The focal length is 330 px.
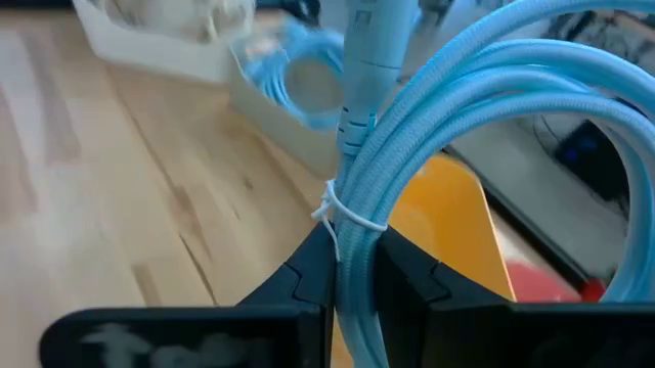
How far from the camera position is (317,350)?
0.056m

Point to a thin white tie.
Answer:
(348, 217)

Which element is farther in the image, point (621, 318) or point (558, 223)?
point (558, 223)

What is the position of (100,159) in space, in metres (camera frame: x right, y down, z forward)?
(-0.221, -0.022, 0.323)

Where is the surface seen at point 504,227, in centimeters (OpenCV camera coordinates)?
(23.8, 6.0, 44.1)

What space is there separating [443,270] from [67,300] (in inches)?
11.09

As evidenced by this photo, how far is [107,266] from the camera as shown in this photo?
0.264 metres

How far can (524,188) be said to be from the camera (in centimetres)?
208.3

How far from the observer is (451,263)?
13.60 inches

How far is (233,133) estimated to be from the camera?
1.321ft

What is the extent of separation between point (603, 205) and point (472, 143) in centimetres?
97.0

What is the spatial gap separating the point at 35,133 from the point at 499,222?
1.783ft

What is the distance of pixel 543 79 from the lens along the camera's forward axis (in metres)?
0.091

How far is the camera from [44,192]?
28.6 centimetres

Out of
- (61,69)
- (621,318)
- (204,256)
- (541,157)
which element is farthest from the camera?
(541,157)

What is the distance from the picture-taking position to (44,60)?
15.10 inches

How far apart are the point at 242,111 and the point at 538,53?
1.239ft

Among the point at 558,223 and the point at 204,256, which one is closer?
the point at 204,256
